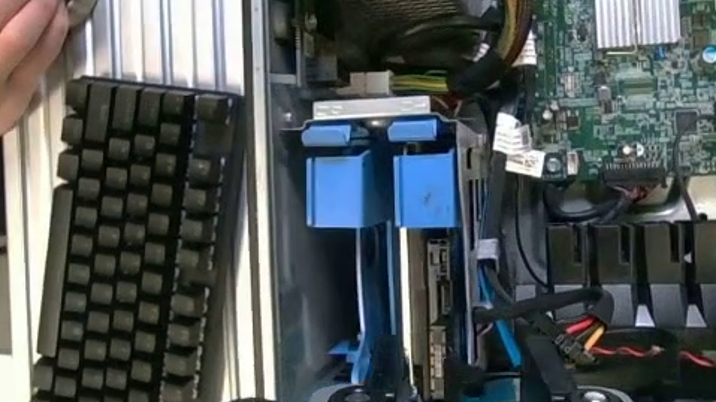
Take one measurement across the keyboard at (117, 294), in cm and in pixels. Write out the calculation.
Real span ≈ 12.5 cm
Edges: (44, 286), (222, 307)
Span in the image = √((222 - 44)² + (307 - 286)²) = 179 px
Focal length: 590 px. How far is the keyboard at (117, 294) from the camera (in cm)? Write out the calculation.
Distance from the camera = focal length · real span / span in the image = 590 · 12.5 / 179 = 41.2 cm
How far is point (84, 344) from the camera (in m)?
0.396
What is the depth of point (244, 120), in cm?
39.2
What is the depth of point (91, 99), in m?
0.389
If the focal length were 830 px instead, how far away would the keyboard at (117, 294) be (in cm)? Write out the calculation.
Distance from the camera = focal length · real span / span in the image = 830 · 12.5 / 179 = 58.0 cm
